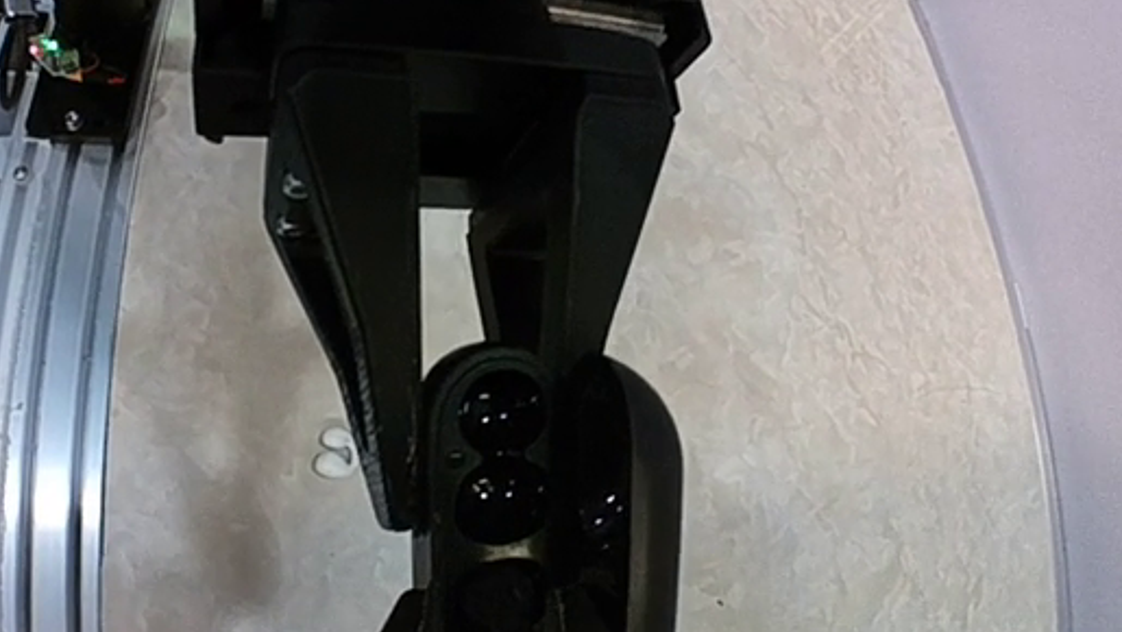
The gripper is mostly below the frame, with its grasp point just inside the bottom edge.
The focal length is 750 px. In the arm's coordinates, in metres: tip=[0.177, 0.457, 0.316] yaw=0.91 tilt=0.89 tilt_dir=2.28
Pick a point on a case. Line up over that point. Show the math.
Case: at (502, 450)
Spot straight below the gripper: (467, 612)
Offset right in the picture ~ 0.006 m
Offset up in the picture ~ 0.026 m
Picture right, in the arm's axes = (cos(yaw), sin(yaw)) = (cos(0.91), sin(0.91)) = (0.614, 0.790)
Picture up, in the arm's axes = (-sin(yaw), cos(yaw)) = (-0.790, 0.614)
Move = offset right * picture right + offset up * picture up = 0.006 * (0.614, 0.790) + 0.026 * (-0.790, 0.614) = (-0.017, 0.021) m
New position = tip + move = (0.177, 0.457) + (-0.017, 0.021) = (0.160, 0.478) m
Length of the move = sqrt((-0.017)**2 + 0.021**2) = 0.027 m
Lined up to begin with (within 0.02 m)? 0.027 >= 0.02, so no
